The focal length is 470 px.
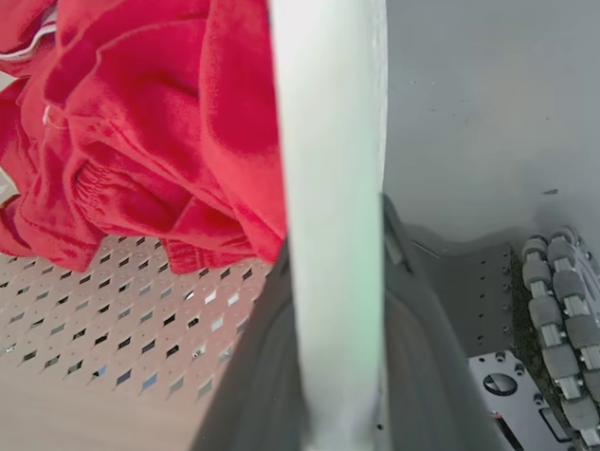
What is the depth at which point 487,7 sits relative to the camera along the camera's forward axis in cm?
31.7

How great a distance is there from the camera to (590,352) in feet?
0.991

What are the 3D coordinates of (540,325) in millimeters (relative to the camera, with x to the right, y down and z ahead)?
(167, 69, 320)

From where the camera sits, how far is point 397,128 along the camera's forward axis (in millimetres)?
404

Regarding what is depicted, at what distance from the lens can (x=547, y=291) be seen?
12.97 inches

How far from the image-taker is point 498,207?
1.355ft

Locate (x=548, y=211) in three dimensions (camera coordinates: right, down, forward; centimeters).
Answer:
(21.9, -1.2, 39.7)

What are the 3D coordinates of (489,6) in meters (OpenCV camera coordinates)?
(0.137, -0.160, 0.317)

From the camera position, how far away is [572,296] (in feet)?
1.026

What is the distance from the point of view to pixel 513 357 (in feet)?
1.087

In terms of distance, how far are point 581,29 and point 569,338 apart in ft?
0.706

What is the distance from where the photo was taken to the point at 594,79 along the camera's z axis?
319 mm

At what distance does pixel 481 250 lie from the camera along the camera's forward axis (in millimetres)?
432
